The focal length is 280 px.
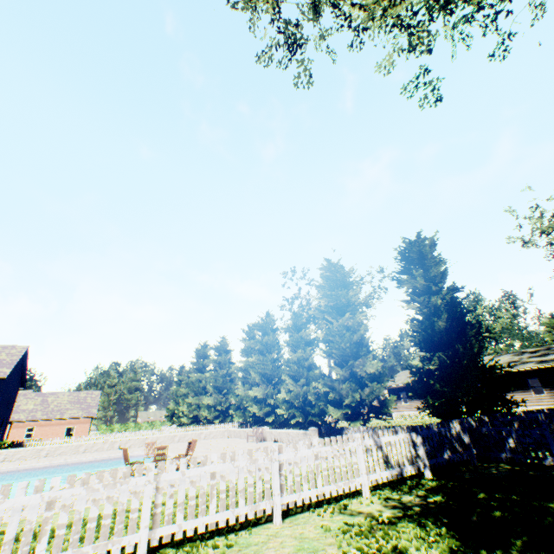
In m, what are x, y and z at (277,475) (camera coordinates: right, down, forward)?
(0.01, 4.45, 6.21)

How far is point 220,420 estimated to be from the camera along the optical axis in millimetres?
33844

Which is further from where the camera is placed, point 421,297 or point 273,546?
point 421,297

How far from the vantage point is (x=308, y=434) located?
17.8 meters

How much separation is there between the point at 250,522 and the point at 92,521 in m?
3.20

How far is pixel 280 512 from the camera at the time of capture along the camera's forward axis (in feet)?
19.5

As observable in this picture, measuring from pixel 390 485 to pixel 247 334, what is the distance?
90.7 ft

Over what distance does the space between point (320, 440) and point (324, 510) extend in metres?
1.39

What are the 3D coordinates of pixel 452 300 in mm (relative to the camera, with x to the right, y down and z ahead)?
(9359, 1271, 14789)

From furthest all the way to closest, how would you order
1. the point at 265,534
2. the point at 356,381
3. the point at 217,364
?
1. the point at 217,364
2. the point at 356,381
3. the point at 265,534

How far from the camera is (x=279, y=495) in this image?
19.9 ft

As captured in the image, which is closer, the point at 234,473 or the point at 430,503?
the point at 234,473

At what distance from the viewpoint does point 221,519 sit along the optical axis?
5.44 metres

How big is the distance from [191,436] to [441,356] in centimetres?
2404

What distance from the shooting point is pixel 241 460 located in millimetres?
6012

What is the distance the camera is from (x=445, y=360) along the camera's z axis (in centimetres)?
1430

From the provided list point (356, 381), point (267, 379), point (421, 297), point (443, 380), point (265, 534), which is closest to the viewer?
point (265, 534)

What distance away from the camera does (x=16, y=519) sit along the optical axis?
4176mm

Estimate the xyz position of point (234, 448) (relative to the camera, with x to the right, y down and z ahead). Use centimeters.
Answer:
(-288, 1156, 1864)

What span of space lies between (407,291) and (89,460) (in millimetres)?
24254

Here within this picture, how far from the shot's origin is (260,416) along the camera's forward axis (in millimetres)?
27203

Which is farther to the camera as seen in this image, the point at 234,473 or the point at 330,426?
the point at 330,426

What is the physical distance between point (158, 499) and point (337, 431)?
1685cm
